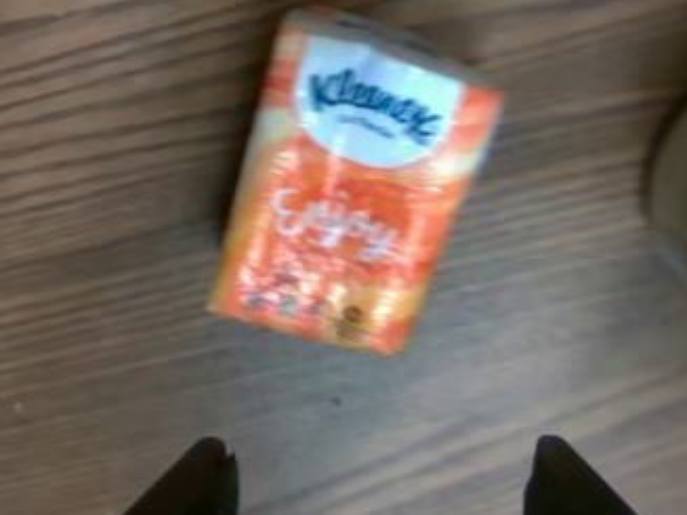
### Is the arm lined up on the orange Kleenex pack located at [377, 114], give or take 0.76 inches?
No

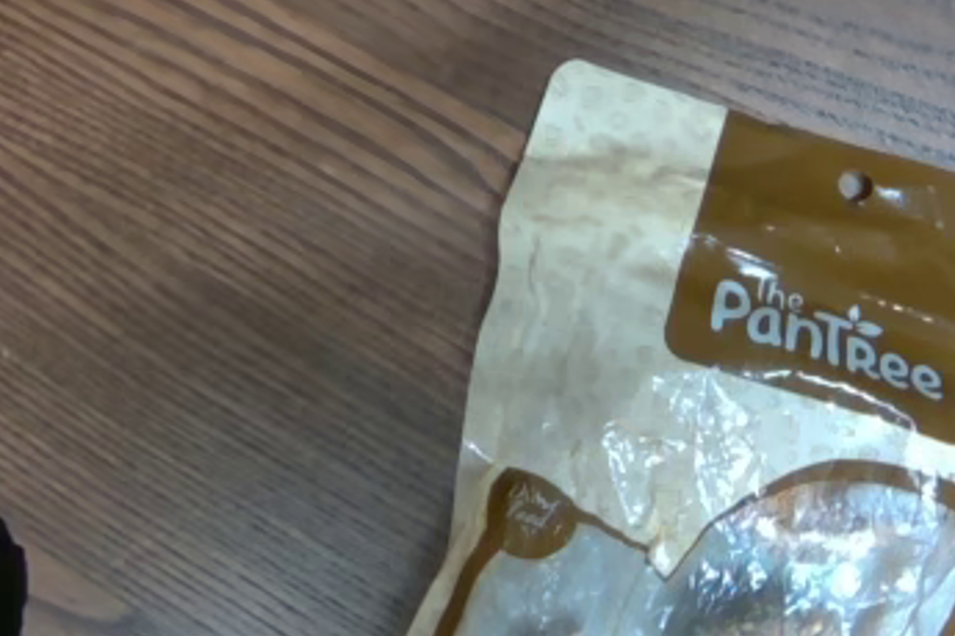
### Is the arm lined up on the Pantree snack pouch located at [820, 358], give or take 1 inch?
No

